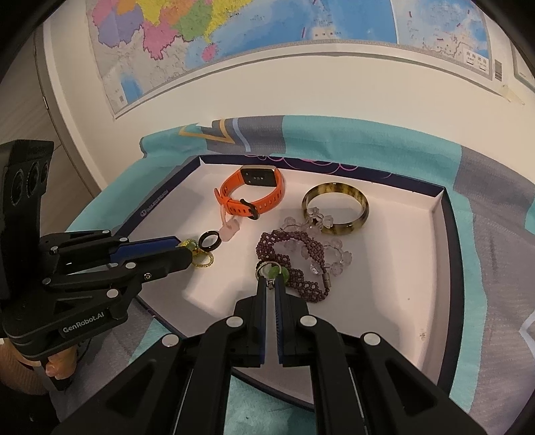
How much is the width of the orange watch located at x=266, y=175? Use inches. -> ~2.7 inches.
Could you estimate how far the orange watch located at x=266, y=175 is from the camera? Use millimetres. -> ~209 millimetres.
